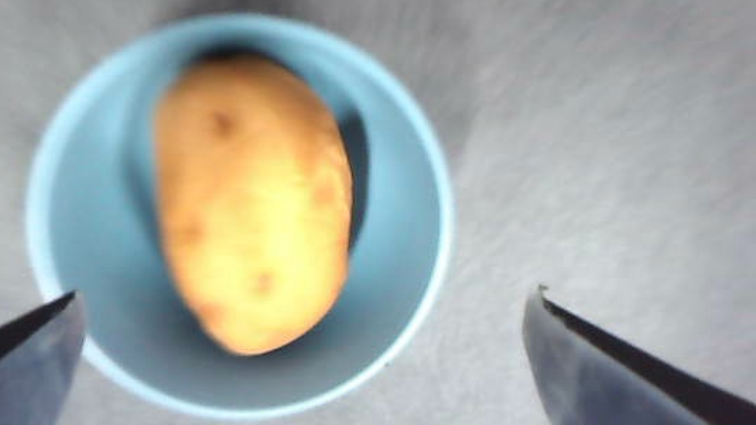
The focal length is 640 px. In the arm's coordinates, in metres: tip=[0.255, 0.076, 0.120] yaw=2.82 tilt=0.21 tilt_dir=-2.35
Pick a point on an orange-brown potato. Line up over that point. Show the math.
Orange-brown potato: at (253, 204)
Where the gripper would land: (296, 241)
Offset right in the picture ≈ -0.012 m
Offset up in the picture ≈ 0.012 m
Picture right, in the arm's axes = (cos(yaw), sin(yaw)) = (cos(2.82), sin(2.82)) = (-0.949, 0.316)
Picture up, in the arm's axes = (-sin(yaw), cos(yaw)) = (-0.316, -0.949)
Move = offset right × picture right + offset up × picture up = -0.012 × (-0.949, 0.316) + 0.012 × (-0.316, -0.949) = (0.008, -0.015) m
Goal = tip + move = (0.255, 0.076) + (0.008, -0.015) = (0.263, 0.061) m
Length of the move = √(0.008² + (-0.015)²) = 0.017 m
Lined up before the move (within 0.02 m)? 0.017 < 0.02, so yes
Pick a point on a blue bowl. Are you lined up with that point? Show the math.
Blue bowl: at (403, 271)
Where the gripper would land: (296, 241)
Offset right in the picture ≈ 0.037 m
Offset up in the picture ≈ -0.015 m
Picture right, in the arm's axes = (cos(yaw), sin(yaw)) = (cos(2.82), sin(2.82)) = (-0.949, 0.316)
Picture up, in the arm's axes = (-sin(yaw), cos(yaw)) = (-0.316, -0.949)
Move = offset right × picture right + offset up × picture up = 0.037 × (-0.949, 0.316) + (-0.015) × (-0.316, -0.949) = (-0.030, 0.026) m
Goal = tip + move = (0.255, 0.076) + (-0.030, 0.026) = (0.225, 0.102) m
Length of the move = √((-0.030)² + 0.026²) = 0.040 m
Lined up (within 0.02 m)? 0.040 ≥ 0.02, so no
